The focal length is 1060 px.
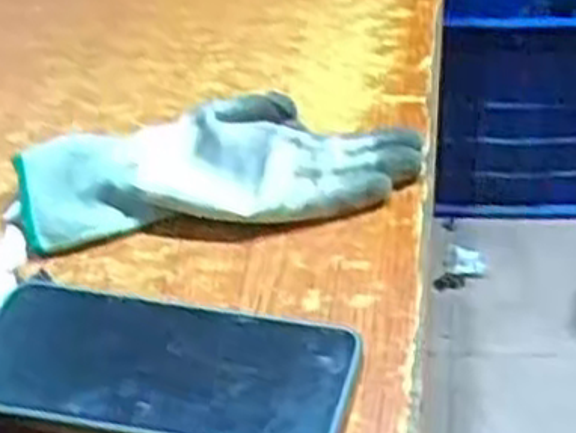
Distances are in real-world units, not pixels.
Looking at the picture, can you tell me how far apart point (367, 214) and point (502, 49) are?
0.983 meters

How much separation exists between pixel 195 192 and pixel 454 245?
1013 mm

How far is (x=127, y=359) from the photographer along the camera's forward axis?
0.459 metres

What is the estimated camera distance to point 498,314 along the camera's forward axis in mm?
1434

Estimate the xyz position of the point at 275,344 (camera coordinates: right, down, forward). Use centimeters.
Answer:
(-0.6, 5.6, 46.2)

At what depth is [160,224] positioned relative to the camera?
1.828 ft

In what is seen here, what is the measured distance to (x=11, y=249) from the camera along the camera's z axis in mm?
517

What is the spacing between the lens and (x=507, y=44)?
146.8cm

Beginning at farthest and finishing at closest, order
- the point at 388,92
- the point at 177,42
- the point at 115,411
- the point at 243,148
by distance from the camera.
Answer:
the point at 177,42, the point at 388,92, the point at 243,148, the point at 115,411

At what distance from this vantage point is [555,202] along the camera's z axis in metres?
1.587

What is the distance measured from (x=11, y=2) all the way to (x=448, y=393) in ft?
2.188

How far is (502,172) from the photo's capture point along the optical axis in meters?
1.564

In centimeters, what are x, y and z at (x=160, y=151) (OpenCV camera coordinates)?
(-7.0, -3.5, 59.3)

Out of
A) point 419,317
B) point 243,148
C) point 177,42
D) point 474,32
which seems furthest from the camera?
point 474,32

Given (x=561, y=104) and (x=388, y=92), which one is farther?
(x=561, y=104)

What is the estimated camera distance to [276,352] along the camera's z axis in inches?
18.01

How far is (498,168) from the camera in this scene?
1561 mm

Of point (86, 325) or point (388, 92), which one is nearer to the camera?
point (86, 325)

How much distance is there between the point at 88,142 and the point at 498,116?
1014 millimetres

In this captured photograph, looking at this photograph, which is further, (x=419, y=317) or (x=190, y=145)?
(x=190, y=145)

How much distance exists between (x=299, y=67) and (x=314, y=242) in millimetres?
191

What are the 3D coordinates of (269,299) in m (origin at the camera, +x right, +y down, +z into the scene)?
(-0.009, 0.040, 0.512)

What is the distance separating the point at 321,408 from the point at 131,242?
162 mm
